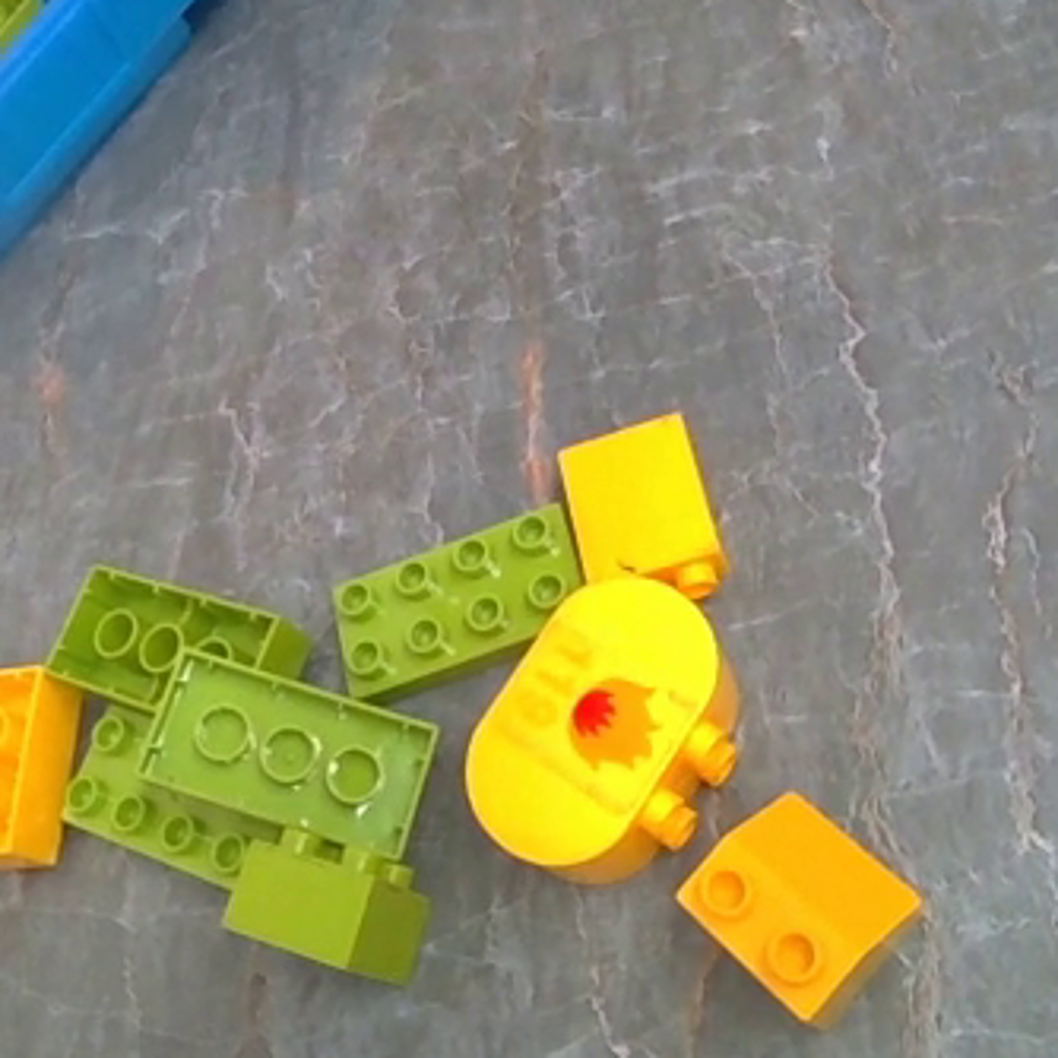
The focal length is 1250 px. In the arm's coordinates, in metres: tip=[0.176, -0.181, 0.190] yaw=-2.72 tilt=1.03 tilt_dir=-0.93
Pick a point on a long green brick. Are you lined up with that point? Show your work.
Long green brick: pixel (445, 612)
Where the gripper would land if it went straight down: (801, 1048)
Offset right in the image ≈ -0.071 m
Offset up in the image ≈ 0.098 m
Image right, in the arm's axes = (cos(yaw), sin(yaw)) = (cos(-2.72), sin(-2.72)) = (-0.912, -0.409)
Image up, in the arm's axes = (-sin(yaw), cos(yaw)) = (0.409, -0.912)
Move = offset right × image right + offset up × image up = -0.071 × (-0.912, -0.409) + 0.098 × (0.409, -0.912) = (0.105, -0.060) m
Target = tip + move = (0.176, -0.181) + (0.105, -0.060) = (0.281, -0.241) m
Length of the move = √(0.105² + (-0.060)²) = 0.121 m
Lined up (within 0.02 m)? 0.121 ≥ 0.02, so no
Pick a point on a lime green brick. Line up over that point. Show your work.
Lime green brick: pixel (353, 913)
Where the gripper would land if it went straight down: (801, 1048)
Offset right in the image ≈ -0.083 m
Offset up in the image ≈ 0.025 m
Image right, in the arm's axes = (cos(yaw), sin(yaw)) = (cos(-2.72), sin(-2.72)) = (-0.912, -0.409)
Image up, in the arm's axes = (-sin(yaw), cos(yaw)) = (0.409, -0.912)
Move = offset right × image right + offset up × image up = -0.083 × (-0.912, -0.409) + 0.025 × (0.409, -0.912) = (0.086, 0.011) m
Target = tip + move = (0.176, -0.181) + (0.086, 0.011) = (0.262, -0.170) m
Length of the move = √(0.086² + 0.011²) = 0.087 m
Lined up before the move (within 0.02 m)? 0.087 ≥ 0.02, so no
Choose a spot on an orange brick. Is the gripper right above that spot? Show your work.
Orange brick: pixel (790, 891)
Where the gripper would land if it went straight down: (801, 1048)
Offset right in the image ≈ 0.004 m
Offset up in the image ≈ 0.024 m
Image right, in the arm's axes = (cos(yaw), sin(yaw)) = (cos(-2.72), sin(-2.72)) = (-0.912, -0.409)
Image up, in the arm's axes = (-sin(yaw), cos(yaw)) = (0.409, -0.912)
Move = offset right × image right + offset up × image up = 0.004 × (-0.912, -0.409) + 0.024 × (0.409, -0.912) = (0.006, -0.024) m
Target = tip + move = (0.176, -0.181) + (0.006, -0.024) = (0.182, -0.205) m
Length of the move = √(0.006² + (-0.024)²) = 0.025 m
Lined up (within 0.02 m)? 0.025 ≥ 0.02, so no
